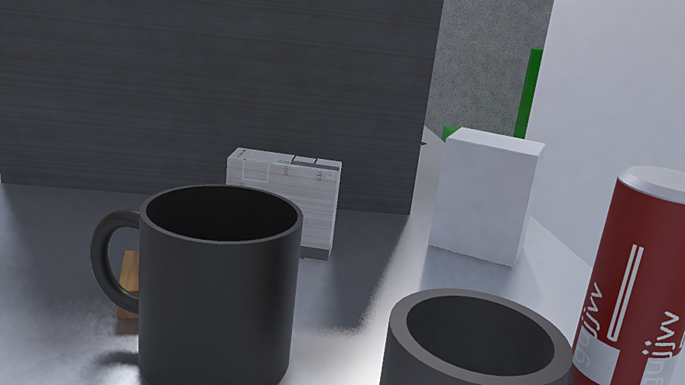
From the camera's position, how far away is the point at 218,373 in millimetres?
319

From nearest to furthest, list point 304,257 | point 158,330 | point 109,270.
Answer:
point 158,330
point 109,270
point 304,257

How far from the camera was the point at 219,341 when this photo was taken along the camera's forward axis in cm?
31.2

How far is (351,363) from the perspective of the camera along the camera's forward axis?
0.371 m

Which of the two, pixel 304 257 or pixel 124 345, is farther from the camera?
pixel 304 257

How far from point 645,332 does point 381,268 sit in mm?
213

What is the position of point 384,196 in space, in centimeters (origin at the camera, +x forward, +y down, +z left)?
(60.9, 0.4, -4.0)

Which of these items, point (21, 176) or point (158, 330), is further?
point (21, 176)

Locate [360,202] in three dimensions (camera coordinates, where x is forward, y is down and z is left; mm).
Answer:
(609, 10, -17)

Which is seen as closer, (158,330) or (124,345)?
(158,330)

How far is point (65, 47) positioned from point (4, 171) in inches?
5.10

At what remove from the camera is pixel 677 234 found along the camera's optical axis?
0.307m

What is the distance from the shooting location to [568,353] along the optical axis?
0.317 meters

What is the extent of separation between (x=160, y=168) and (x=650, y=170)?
16.26 inches

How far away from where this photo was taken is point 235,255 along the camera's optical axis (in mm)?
298

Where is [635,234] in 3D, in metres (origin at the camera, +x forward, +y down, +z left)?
(0.317, 0.021, -0.147)

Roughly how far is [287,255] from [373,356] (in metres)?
0.102

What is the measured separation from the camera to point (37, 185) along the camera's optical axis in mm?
580

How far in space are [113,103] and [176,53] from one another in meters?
0.073

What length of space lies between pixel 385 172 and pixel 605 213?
0.611m

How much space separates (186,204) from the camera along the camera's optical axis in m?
0.364

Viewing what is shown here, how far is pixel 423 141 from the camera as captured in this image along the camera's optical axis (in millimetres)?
907

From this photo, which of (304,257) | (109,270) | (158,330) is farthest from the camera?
(304,257)
